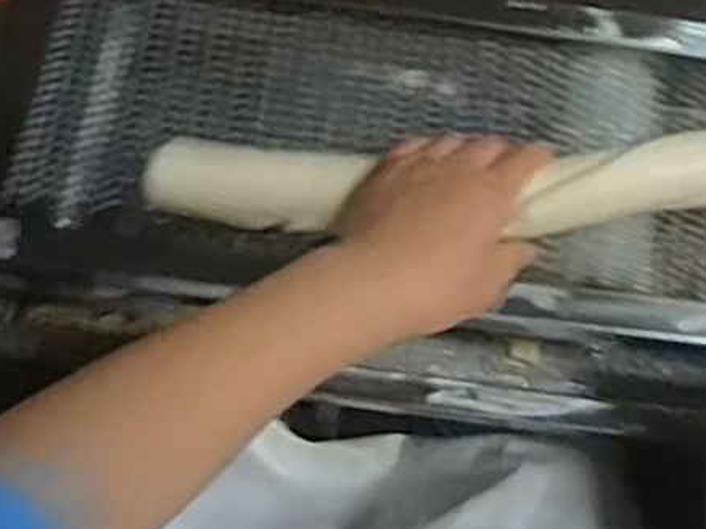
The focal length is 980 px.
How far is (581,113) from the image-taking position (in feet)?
2.077

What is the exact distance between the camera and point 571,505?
26.88 inches

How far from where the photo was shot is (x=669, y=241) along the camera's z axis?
585 millimetres

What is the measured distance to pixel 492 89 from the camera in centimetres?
64.2

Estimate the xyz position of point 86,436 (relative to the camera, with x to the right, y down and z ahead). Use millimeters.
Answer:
(-104, 69, 405)

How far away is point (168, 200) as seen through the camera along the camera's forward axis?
577mm

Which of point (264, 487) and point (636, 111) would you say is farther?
point (264, 487)

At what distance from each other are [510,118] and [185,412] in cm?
30.7

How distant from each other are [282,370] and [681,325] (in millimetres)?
266

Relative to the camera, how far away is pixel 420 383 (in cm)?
70.7

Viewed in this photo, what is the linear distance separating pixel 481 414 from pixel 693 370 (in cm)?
18.6

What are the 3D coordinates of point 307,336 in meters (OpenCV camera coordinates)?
(-0.019, 0.035, 0.469)

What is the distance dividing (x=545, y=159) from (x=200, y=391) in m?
0.246

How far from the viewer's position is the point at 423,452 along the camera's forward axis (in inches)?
32.15

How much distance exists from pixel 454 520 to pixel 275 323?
27.1 centimetres

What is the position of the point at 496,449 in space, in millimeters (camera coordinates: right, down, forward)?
(114, 145, 749)

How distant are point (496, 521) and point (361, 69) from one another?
1.041 feet

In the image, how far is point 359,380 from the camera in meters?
0.716

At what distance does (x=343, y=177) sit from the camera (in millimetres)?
590
